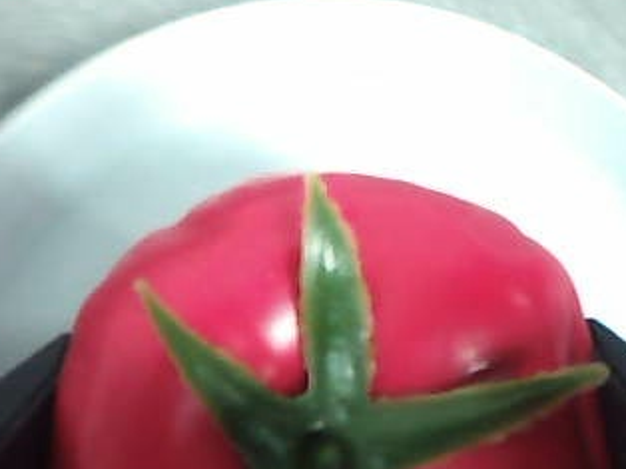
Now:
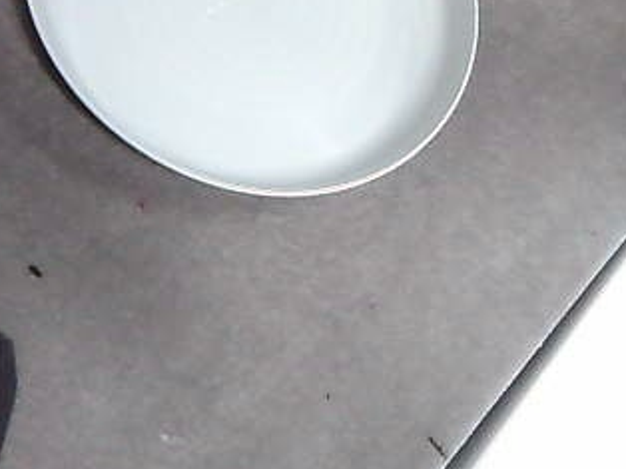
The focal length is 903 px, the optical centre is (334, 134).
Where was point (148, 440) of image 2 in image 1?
out of view
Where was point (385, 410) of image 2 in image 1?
out of view
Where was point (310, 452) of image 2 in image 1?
out of view
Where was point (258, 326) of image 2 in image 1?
out of view
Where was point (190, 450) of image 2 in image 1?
out of view
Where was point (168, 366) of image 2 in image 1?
out of view
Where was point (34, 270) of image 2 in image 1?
out of view
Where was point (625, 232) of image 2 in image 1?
out of view
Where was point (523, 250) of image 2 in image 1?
out of view
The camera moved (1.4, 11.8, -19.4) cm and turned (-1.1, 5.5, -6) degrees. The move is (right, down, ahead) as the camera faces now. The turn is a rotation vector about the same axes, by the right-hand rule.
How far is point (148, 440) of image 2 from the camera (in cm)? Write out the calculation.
Same point in image 1: out of view, so can't triangulate
Estimated depth ≈ 30.4 cm
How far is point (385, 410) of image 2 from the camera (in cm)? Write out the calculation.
Same point in image 1: out of view, so can't triangulate
Estimated depth ≈ 33.6 cm
